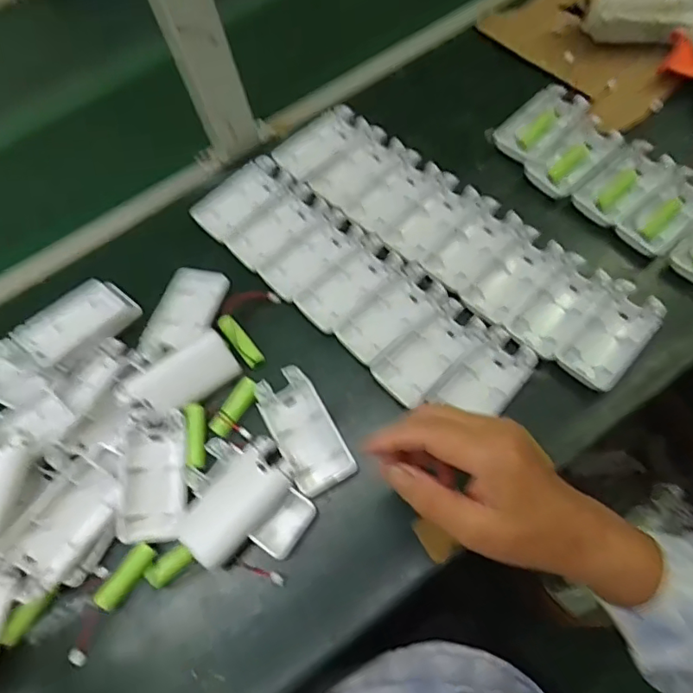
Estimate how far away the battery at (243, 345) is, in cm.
44.9
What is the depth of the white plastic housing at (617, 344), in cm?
43.0
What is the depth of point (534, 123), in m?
0.487
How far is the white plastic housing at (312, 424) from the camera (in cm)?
41.6
